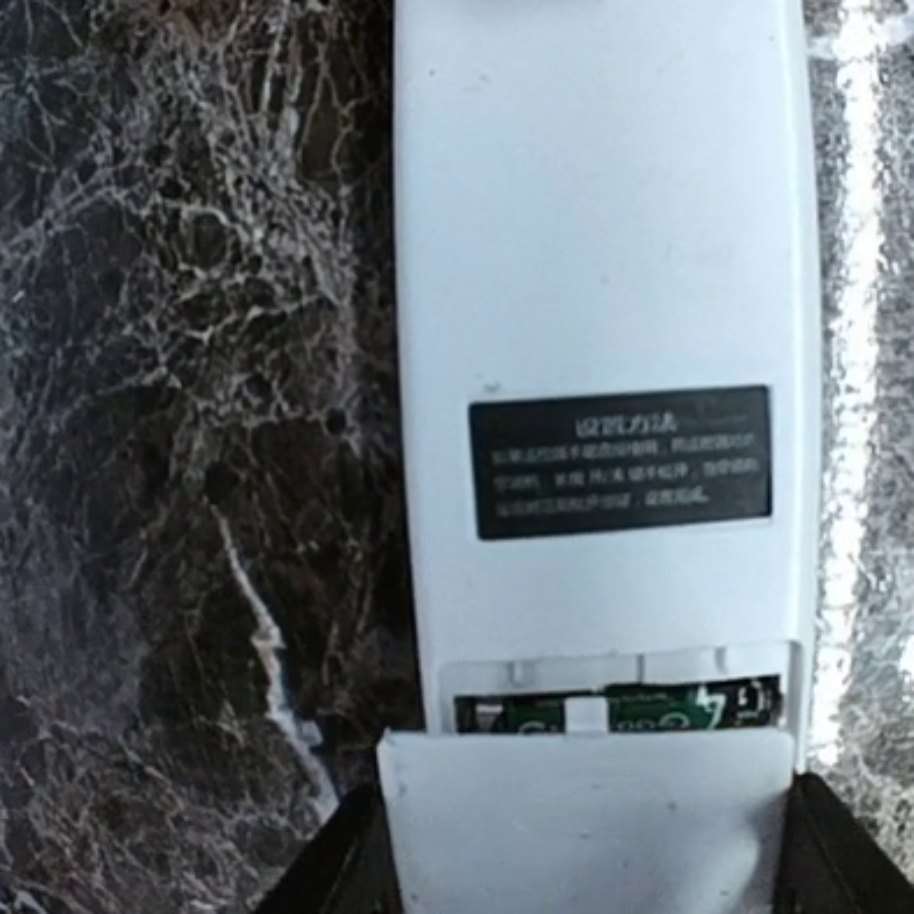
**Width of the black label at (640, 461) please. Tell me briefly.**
About 1.6 centimeters.

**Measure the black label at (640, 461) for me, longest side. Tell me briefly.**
It comes to about 3.6 centimeters.

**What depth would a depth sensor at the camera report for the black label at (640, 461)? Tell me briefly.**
The depth is 9.6 centimeters.

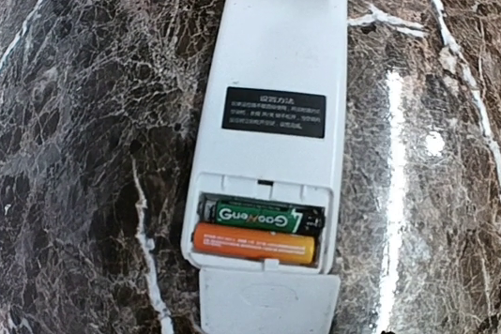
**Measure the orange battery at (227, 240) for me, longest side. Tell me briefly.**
It comes to about 4.3 centimeters.

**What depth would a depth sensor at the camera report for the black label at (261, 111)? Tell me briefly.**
The depth is 11.4 centimeters.

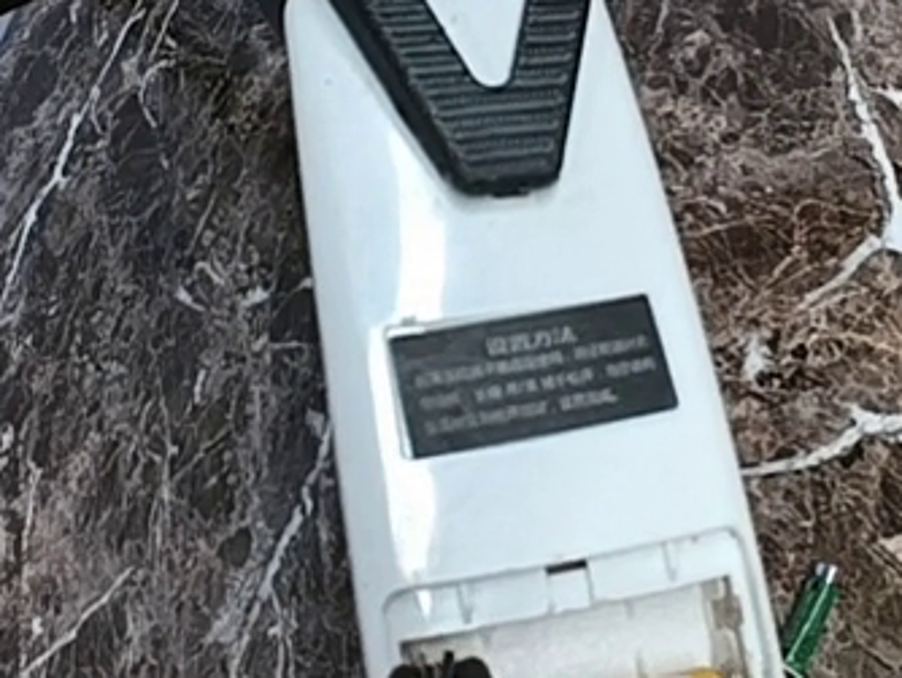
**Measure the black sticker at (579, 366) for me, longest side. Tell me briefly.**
It comes to about 3.5 centimeters.

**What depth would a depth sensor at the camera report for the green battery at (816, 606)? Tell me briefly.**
The depth is 23.0 centimeters.

